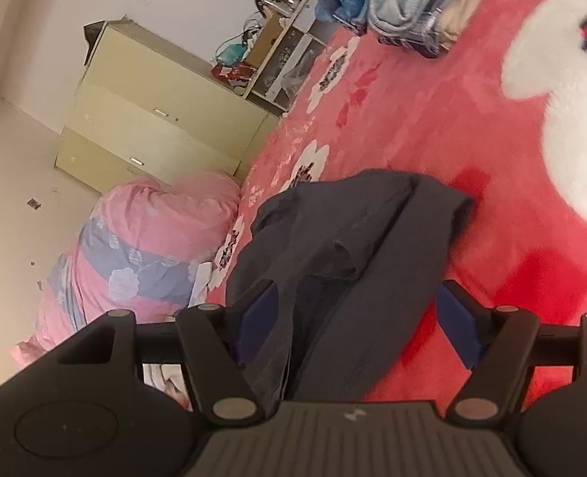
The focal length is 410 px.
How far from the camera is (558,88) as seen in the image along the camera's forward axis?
17.5 cm

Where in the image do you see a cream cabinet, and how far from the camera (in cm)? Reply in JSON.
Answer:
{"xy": [156, 119], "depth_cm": 236.8}

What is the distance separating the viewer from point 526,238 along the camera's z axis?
0.174 m

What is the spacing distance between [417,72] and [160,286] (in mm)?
998

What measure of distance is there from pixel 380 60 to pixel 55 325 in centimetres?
127.0

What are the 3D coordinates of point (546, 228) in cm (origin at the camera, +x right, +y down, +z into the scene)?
(11.7, -0.2, 16.6)

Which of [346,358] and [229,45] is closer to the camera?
[346,358]

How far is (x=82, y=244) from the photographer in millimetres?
1286

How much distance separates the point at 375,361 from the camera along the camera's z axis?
224 mm

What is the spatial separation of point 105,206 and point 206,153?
1245mm

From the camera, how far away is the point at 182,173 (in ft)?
8.216

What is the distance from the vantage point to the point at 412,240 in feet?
0.773

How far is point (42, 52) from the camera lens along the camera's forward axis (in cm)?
251.3

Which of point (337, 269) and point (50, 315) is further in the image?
point (50, 315)

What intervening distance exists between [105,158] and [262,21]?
135.4 cm

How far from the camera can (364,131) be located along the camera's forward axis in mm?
501

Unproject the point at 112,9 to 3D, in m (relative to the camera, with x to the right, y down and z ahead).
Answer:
(-1.354, -1.548, 2.381)

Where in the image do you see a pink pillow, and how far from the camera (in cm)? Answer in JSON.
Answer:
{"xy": [150, 251], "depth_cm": 119.3}

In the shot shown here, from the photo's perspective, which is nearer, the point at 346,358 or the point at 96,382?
the point at 96,382
